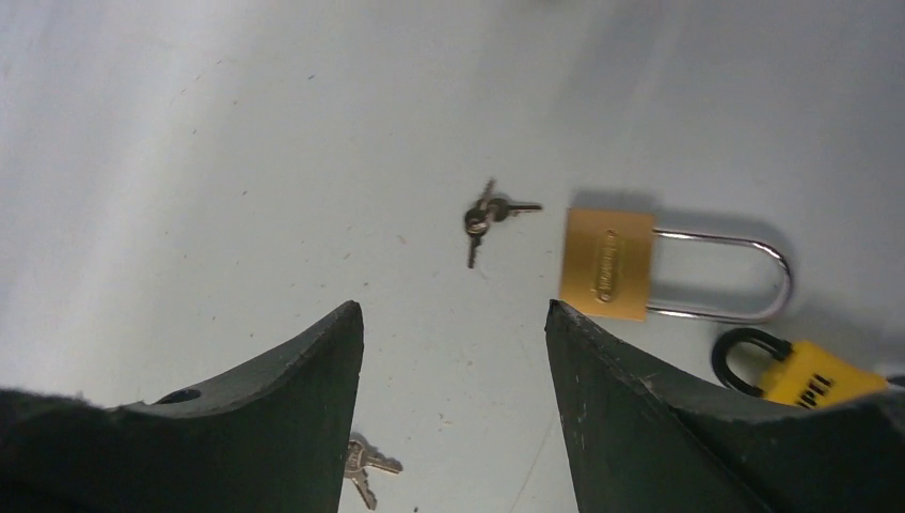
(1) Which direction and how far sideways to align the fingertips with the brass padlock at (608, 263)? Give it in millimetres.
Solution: 79 millimetres to the right
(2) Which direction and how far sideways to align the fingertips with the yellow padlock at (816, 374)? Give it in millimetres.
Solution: 162 millimetres to the right
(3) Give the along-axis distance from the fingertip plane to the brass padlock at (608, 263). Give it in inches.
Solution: approximately 3 inches
